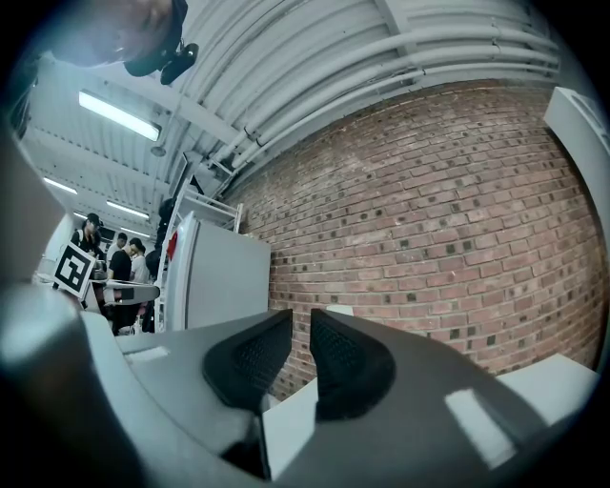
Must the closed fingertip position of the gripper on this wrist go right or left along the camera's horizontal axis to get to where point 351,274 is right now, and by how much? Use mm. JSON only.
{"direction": "right", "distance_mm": 250}

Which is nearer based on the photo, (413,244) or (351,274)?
(413,244)

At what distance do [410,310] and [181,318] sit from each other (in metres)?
0.954

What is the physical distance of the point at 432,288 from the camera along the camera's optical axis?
44.5 cm

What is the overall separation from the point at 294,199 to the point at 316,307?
0.749 m

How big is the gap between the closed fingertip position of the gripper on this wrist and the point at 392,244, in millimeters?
640

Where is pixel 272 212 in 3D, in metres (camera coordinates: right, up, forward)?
(-0.245, 0.217, 1.175)

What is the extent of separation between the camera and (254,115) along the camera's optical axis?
123.5 cm

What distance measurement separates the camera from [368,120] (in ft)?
2.673

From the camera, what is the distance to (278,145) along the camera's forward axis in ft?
4.493

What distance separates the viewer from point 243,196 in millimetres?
1609

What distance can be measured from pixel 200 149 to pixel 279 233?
175.8cm

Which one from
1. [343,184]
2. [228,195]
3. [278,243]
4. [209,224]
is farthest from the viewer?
[228,195]

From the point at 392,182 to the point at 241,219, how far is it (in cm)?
139.7

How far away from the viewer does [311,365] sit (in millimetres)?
642

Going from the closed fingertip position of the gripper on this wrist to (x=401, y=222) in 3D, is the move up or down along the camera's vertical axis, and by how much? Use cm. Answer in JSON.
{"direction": "up", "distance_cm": 12.5}

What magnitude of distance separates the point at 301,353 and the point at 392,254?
719mm

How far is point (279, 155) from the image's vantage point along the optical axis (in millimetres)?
1364

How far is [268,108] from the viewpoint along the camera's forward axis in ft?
2.920

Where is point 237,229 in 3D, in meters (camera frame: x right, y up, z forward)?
(-0.613, 0.086, 1.319)

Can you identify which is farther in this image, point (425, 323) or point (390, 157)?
point (390, 157)

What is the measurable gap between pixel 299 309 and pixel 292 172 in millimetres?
1047

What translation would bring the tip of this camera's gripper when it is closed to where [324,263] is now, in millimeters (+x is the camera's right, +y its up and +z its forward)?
(133, -86, 668)

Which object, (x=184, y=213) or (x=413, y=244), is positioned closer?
(x=413, y=244)

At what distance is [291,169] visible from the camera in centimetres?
117.7

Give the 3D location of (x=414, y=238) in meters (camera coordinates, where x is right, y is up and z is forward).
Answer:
(0.491, -0.003, 0.536)

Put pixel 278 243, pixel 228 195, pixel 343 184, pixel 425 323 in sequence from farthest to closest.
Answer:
pixel 228 195 → pixel 278 243 → pixel 343 184 → pixel 425 323
